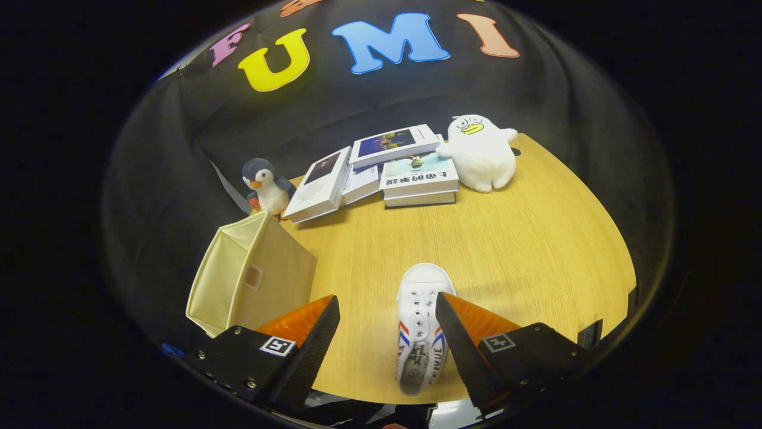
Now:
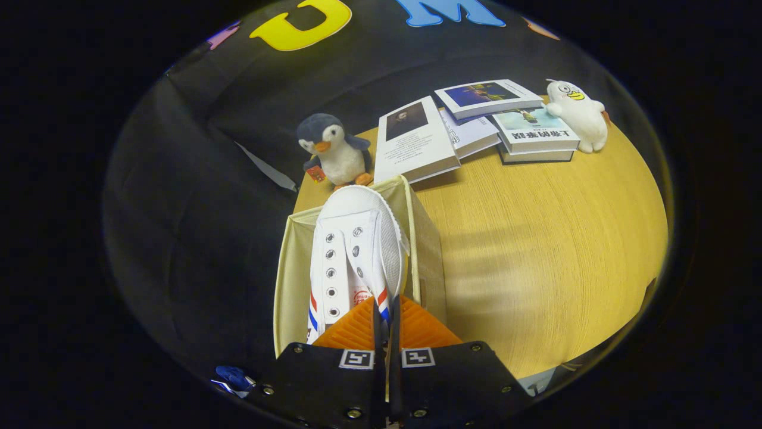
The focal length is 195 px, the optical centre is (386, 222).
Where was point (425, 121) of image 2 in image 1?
[330, 170]
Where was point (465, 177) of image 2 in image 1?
[351, 218]
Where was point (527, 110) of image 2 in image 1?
[420, 155]
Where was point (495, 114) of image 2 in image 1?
[387, 163]
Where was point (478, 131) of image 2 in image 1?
[365, 179]
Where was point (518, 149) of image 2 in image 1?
[392, 194]
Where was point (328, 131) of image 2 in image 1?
[259, 174]
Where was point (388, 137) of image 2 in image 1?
[306, 181]
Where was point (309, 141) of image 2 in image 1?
[247, 179]
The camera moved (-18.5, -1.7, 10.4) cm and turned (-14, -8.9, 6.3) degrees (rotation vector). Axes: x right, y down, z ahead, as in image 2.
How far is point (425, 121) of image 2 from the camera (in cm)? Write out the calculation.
Same point in image 1: (330, 170)
Lens distortion: too large to triangulate
Estimated depth: about 37.1 cm
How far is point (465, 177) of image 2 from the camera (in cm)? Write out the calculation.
Same point in image 1: (351, 218)
Lens distortion: too large to triangulate
Estimated depth: about 36.8 cm
